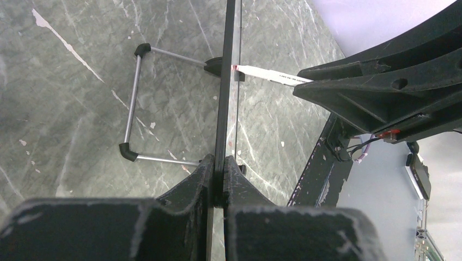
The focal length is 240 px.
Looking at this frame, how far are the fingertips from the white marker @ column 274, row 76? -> ~0.099 meters
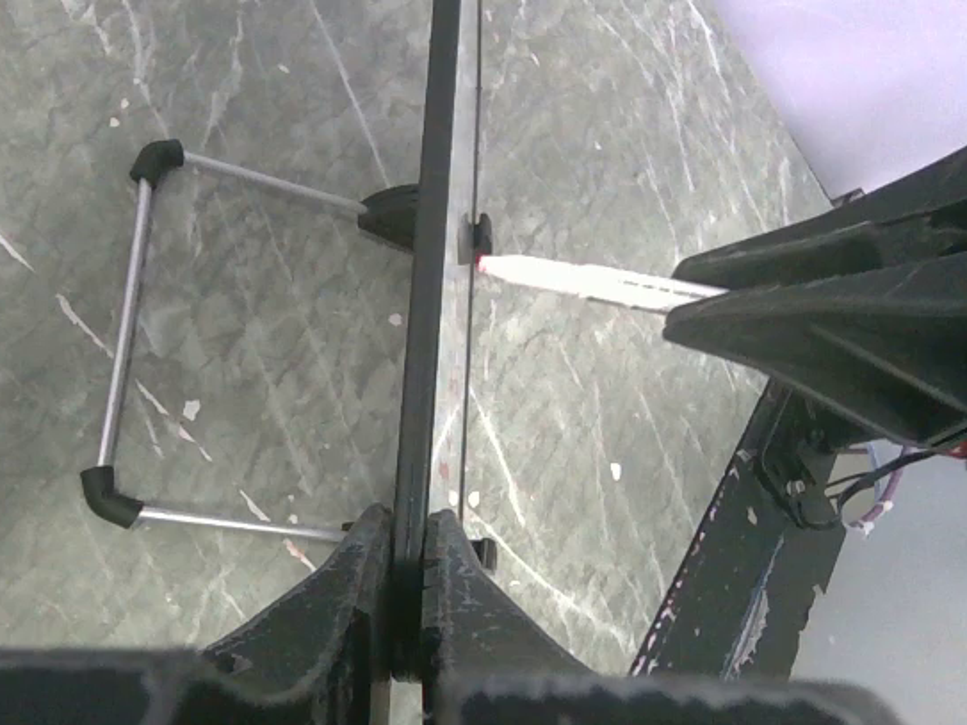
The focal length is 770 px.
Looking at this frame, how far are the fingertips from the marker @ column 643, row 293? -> ~0.105 meters
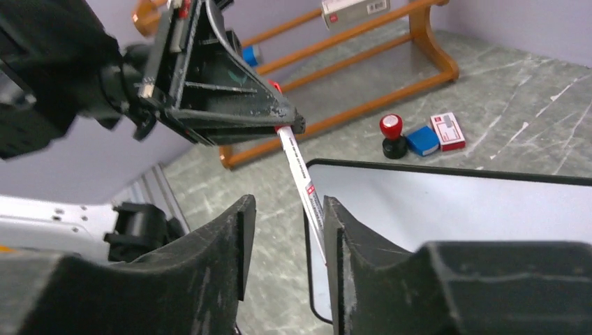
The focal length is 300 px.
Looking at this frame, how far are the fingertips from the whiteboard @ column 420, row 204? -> ~0.173 meters
